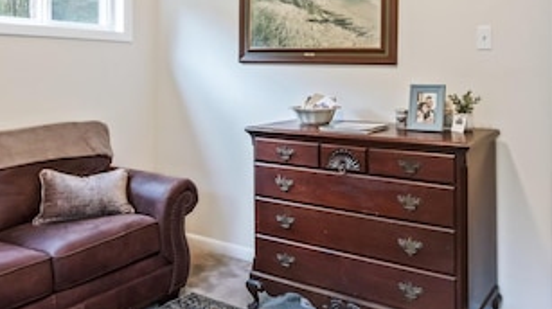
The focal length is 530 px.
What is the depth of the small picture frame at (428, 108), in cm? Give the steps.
Edge pixels: (426, 84), (427, 132)
Physical size: about 22.3 cm
Size in pixels = sqrt((427 - 426)^2 + (132 - 84)^2) = 48 px
Depth = focal length * physical size / size in pixels = 530 * 22.3 / 48 = 246.2 cm
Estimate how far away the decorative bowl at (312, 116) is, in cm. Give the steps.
Edge pixels: (293, 109), (336, 111)
Physical size: about 21.8 cm
Size in pixels = sqrt((336 - 293)^2 + (111 - 109)^2) = 43 px
Depth = focal length * physical size / size in pixels = 530 * 21.8 / 43 = 268.7 cm
